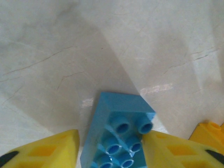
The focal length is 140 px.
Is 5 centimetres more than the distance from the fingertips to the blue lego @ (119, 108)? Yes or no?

yes

